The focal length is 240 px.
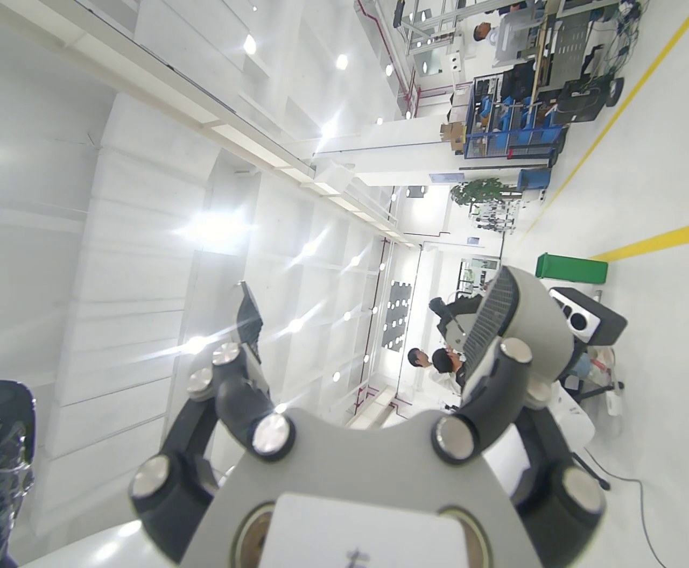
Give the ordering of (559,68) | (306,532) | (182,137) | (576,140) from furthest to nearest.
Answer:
(182,137) > (576,140) > (559,68) > (306,532)

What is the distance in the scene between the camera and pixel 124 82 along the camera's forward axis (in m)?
3.180

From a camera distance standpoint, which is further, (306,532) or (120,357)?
(120,357)

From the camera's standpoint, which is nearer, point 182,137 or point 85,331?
point 85,331

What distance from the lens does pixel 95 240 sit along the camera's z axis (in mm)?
3383

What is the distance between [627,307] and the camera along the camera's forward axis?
167.7 cm

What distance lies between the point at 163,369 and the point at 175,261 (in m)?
1.919

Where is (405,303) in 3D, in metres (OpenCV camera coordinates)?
(1.417, 1.352, 8.566)

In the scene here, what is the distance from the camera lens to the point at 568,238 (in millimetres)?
2953

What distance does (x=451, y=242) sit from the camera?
782.4 cm

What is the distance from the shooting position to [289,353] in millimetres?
5722

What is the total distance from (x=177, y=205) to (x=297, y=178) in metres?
2.395

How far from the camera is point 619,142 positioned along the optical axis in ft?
7.187

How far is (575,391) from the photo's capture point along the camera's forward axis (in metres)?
1.840

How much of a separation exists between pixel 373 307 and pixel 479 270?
3.684m

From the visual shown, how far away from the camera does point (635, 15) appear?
219.7 centimetres

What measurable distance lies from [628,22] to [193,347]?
7308 millimetres

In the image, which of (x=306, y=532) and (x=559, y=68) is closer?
(x=306, y=532)

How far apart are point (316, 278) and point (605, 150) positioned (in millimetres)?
5567

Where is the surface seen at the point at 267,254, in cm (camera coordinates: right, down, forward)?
(-211.6, -23.8, 520.0)

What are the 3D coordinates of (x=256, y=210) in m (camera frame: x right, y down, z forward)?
(-2.269, -1.161, 4.986)

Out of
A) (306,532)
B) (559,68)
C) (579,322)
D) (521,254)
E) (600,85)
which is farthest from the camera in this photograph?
(521,254)

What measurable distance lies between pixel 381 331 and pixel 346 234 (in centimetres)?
381.9
